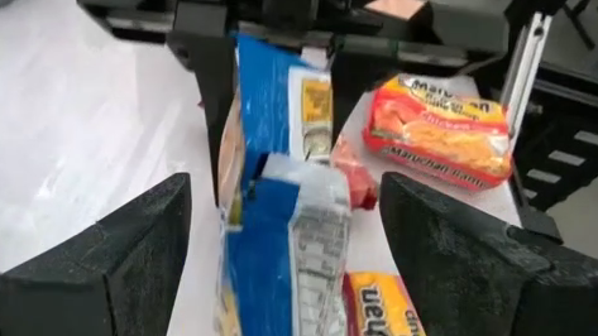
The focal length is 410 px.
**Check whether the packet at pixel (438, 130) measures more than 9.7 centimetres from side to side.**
Yes

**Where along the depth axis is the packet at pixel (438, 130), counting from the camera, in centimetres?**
Approx. 37.8 centimetres

